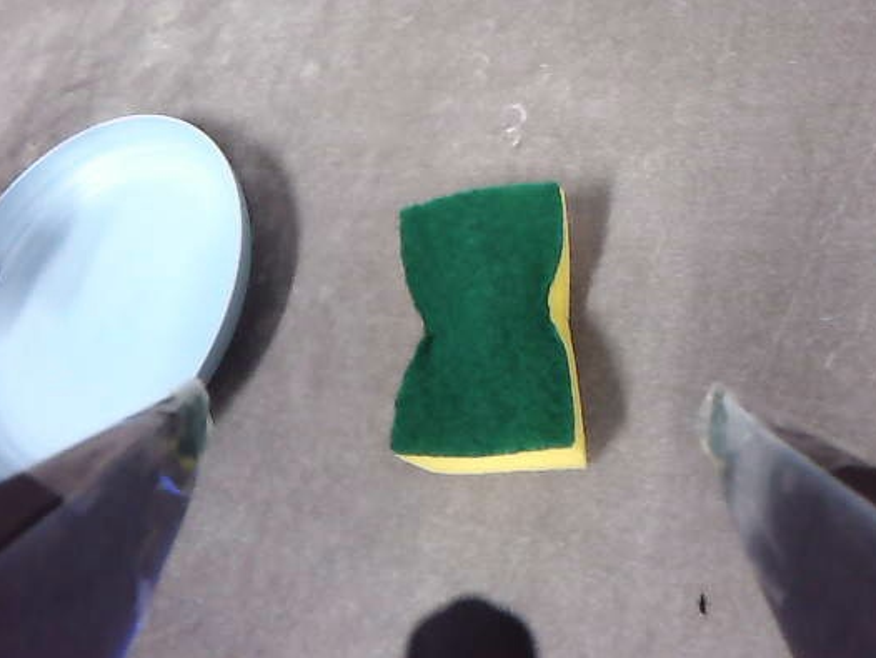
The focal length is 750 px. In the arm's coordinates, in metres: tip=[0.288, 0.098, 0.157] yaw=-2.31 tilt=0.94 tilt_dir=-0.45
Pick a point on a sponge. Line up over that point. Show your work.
Sponge: pixel (488, 395)
Where the gripper would land: (611, 541)
Error right in the image ≈ -0.031 m
Error up in the image ≈ 0.042 m
Image right, in the arm's axes = (cos(yaw), sin(yaw)) = (cos(-2.31), sin(-2.31)) = (-0.674, -0.739)
Image up, in the arm's axes = (-sin(yaw), cos(yaw)) = (0.739, -0.674)
Move = error right × image right + error up × image up = -0.031 × (-0.674, -0.739) + 0.042 × (0.739, -0.674) = (0.052, -0.005) m
Target = tip + move = (0.288, 0.098) + (0.052, -0.005) = (0.340, 0.093) m
Distance to move = √(0.052² + (-0.005)²) = 0.052 m
Lined up before the move (within 0.02 m)? 0.052 ≥ 0.02, so no
